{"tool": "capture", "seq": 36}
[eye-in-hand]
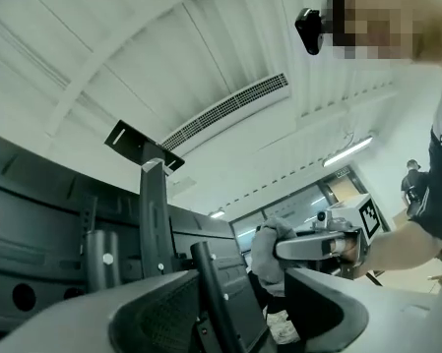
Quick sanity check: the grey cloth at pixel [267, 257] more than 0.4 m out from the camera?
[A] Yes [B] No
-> B
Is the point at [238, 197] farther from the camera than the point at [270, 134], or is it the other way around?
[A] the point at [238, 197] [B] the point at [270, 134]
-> A
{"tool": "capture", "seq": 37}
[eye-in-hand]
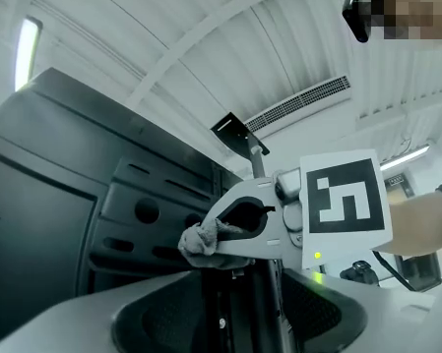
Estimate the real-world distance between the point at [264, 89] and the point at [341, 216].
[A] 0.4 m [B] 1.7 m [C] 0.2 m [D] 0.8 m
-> B
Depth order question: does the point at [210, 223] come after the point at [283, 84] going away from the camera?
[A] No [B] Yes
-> A
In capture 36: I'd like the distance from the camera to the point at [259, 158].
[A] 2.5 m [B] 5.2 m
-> A
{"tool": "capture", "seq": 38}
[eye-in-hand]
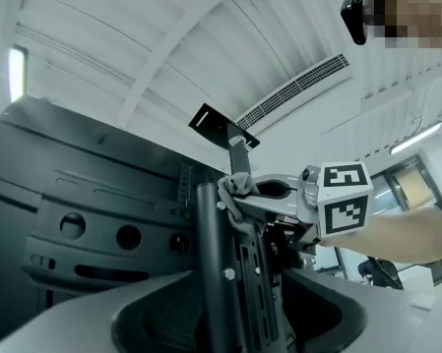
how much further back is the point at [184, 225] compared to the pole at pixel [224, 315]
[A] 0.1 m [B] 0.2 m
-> A
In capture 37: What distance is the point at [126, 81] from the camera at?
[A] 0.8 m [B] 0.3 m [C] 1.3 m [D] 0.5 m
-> C
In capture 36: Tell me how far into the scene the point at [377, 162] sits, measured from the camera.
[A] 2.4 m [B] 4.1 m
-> A
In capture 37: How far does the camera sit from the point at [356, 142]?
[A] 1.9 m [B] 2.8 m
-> A
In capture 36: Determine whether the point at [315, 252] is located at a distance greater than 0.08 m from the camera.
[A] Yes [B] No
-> A
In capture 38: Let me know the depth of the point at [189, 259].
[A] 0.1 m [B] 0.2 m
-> B
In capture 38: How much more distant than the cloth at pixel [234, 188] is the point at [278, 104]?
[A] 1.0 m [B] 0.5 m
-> A
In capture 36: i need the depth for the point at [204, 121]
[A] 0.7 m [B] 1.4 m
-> B
